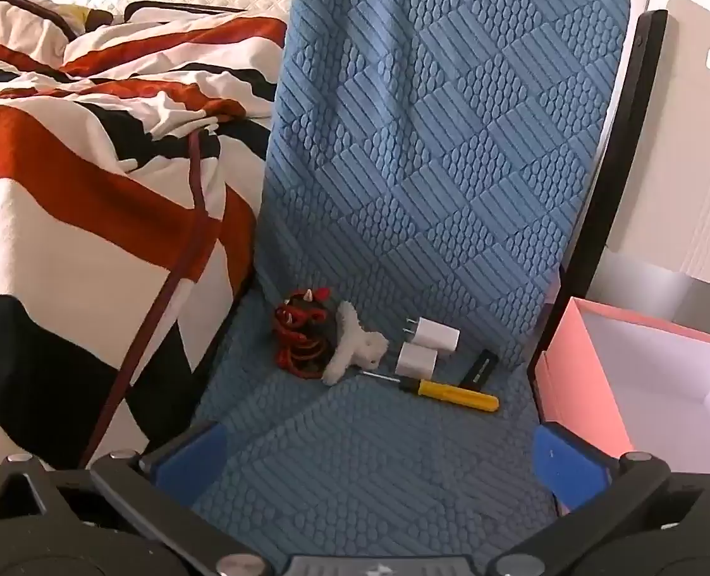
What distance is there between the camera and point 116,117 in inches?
20.53

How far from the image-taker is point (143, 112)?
1.855 feet

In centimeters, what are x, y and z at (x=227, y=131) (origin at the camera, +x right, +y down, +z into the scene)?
(-18.7, -23.0, 65.3)

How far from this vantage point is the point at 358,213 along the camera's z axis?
0.537 metres

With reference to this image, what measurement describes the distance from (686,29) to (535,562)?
0.605 metres

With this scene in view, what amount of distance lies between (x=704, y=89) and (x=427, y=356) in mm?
488

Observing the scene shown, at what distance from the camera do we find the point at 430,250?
1.801ft

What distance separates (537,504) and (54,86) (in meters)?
1.030

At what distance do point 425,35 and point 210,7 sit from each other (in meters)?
1.018

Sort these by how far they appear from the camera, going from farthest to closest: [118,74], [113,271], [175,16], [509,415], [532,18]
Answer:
1. [175,16]
2. [118,74]
3. [509,415]
4. [532,18]
5. [113,271]

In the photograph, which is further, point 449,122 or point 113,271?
point 449,122

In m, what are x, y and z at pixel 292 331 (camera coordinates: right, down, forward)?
(-0.068, 0.046, 0.512)

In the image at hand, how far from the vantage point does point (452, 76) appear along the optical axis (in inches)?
18.13

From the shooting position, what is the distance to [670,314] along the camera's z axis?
918 millimetres

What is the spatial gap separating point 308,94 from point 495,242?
27.0cm

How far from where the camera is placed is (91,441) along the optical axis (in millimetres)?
266

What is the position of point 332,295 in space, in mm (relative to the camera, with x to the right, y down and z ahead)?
(-28, 9, 578)

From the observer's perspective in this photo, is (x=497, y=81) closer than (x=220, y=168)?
Yes

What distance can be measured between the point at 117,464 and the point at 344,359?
1.415ft

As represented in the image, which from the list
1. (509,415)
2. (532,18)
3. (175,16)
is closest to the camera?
(532,18)

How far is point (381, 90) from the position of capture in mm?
473

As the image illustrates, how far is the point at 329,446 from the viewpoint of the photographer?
447mm
